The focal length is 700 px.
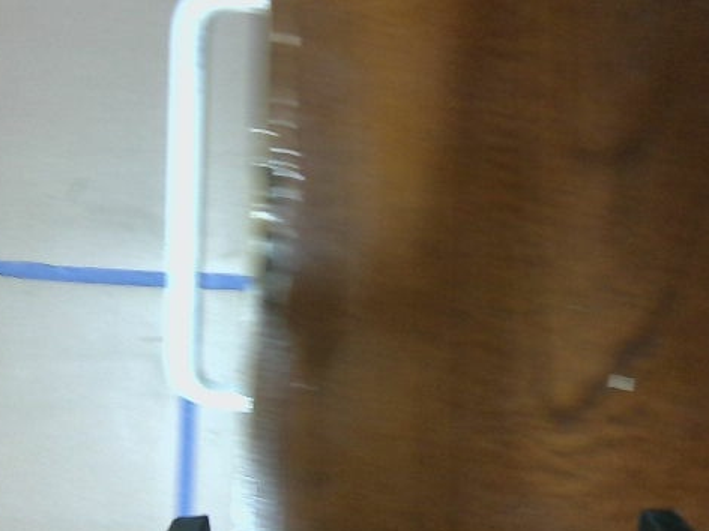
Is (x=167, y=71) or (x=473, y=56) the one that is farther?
(x=167, y=71)

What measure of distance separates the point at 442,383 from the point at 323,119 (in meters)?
0.094

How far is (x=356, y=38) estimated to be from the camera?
21.4 centimetres

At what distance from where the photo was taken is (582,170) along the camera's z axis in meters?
0.222

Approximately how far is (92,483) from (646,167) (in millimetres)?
397

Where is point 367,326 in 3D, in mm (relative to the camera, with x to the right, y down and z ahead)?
(4, 20, 226)

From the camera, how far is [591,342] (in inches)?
9.05

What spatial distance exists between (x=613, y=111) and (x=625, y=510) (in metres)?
0.136

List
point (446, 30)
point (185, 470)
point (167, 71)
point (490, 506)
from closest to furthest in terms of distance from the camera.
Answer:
point (446, 30) < point (490, 506) < point (167, 71) < point (185, 470)

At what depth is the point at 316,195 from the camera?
0.219 metres

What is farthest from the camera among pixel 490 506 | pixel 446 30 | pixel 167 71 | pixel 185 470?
pixel 185 470

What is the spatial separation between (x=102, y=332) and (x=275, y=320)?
25.8 cm

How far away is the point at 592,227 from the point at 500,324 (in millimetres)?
43

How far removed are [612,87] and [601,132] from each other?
14 mm

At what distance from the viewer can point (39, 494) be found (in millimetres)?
458

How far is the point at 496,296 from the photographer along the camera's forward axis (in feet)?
0.743

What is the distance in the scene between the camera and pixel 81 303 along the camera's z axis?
440 millimetres

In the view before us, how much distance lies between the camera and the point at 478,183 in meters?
0.221

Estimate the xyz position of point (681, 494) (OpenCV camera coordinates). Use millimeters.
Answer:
(114, 80, 240)

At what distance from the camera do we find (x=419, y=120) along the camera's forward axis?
218 mm

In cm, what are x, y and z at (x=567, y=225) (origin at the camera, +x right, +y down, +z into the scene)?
(6.9, -1.3, 22.4)

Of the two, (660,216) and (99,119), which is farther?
(99,119)

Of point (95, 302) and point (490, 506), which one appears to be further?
point (95, 302)
